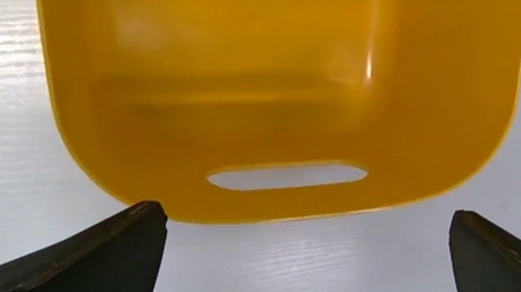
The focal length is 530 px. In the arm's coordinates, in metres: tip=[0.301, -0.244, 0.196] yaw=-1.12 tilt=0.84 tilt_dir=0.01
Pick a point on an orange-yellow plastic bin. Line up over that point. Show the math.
Orange-yellow plastic bin: at (210, 51)
Spot straight below the gripper: (203, 156)
Offset right in the image: about 0.014 m
Offset up in the image: about 0.055 m
Image right, in the arm's axes = (cos(yaw), sin(yaw)) = (cos(-1.12), sin(-1.12)) = (0.436, -0.900)
Image up, in the arm's axes = (-sin(yaw), cos(yaw)) = (0.900, 0.436)
Move = offset right * image right + offset up * image up = 0.014 * (0.436, -0.900) + 0.055 * (0.900, 0.436) = (0.056, 0.011) m
Target = tip + move = (0.301, -0.244) + (0.056, 0.011) = (0.357, -0.233) m
Distance to move = sqrt(0.056^2 + 0.011^2) = 0.057 m
Lined up before the move (within 0.02 m)? 0.057 >= 0.02, so no
